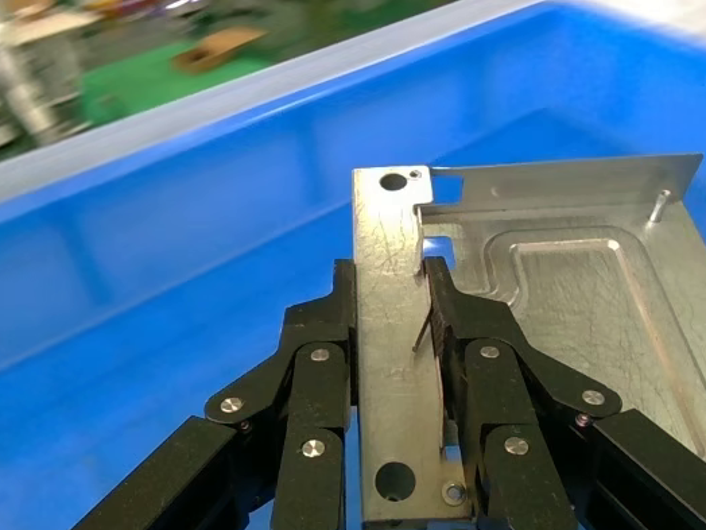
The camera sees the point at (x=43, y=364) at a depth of 11.2 in.
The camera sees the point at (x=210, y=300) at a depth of 12.0 in.
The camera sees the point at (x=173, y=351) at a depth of 11.1 in.
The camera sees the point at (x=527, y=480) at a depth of 3.5 in.
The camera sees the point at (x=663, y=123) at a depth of 13.3 in.
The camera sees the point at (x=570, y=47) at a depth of 14.5 in.
